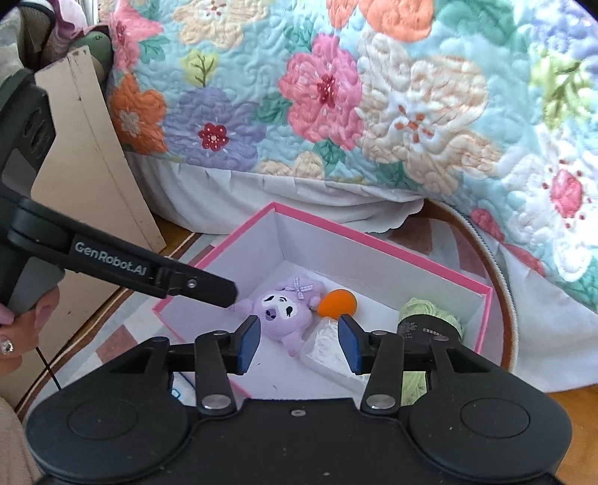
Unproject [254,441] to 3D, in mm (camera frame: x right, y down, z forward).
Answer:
(-9, 36, 46)

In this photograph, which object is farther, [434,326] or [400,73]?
[434,326]

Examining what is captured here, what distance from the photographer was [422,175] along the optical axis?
0.257 metres

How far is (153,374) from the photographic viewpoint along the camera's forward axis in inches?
2.50

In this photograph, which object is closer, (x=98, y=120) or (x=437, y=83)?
(x=437, y=83)

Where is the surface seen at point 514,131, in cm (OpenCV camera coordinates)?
(16.8, -9.9, 15.0)

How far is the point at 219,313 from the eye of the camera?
0.344m

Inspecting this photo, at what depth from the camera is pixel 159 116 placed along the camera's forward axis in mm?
351

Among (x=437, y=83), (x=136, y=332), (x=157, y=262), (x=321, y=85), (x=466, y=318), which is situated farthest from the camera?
(x=136, y=332)

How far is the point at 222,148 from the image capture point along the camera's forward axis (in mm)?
384

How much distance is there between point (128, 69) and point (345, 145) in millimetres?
367

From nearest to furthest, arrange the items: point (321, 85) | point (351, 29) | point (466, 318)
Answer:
point (351, 29), point (466, 318), point (321, 85)

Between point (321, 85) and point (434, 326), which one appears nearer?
point (434, 326)

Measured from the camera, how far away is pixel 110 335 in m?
0.354

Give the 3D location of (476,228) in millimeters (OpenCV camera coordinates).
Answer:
(190, -32, 252)

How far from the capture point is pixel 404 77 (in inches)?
7.25

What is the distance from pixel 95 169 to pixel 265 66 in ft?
0.941

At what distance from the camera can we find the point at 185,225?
49.0cm

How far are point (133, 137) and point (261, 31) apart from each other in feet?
0.913

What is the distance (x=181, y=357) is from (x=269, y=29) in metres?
0.403

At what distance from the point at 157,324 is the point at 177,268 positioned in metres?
0.298

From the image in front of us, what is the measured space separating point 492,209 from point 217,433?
0.261m

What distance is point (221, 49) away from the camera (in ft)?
0.975
